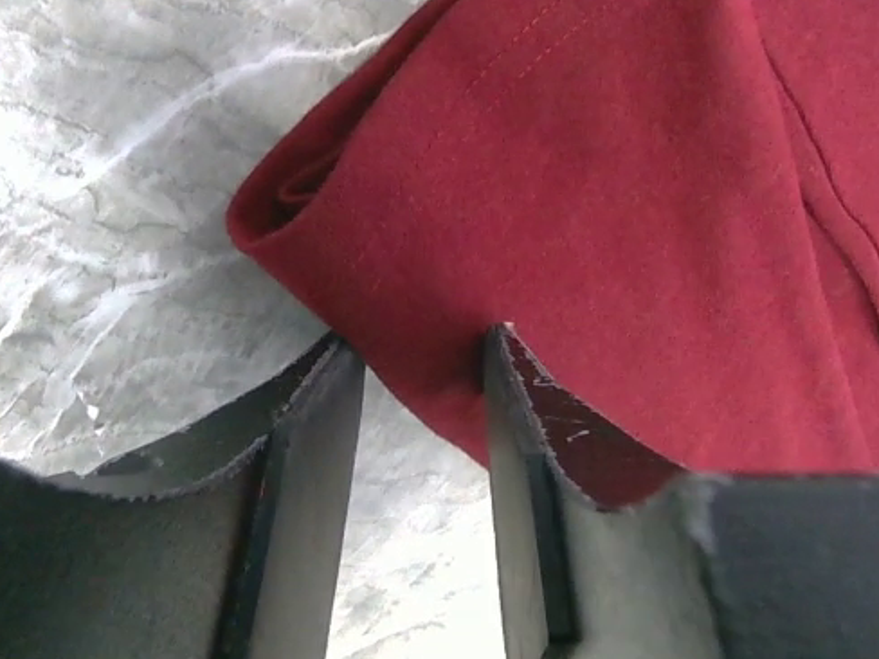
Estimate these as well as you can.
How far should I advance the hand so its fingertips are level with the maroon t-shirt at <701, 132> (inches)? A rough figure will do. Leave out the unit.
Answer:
2
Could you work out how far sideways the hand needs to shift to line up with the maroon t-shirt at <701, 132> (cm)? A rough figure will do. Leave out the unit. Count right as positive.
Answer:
7
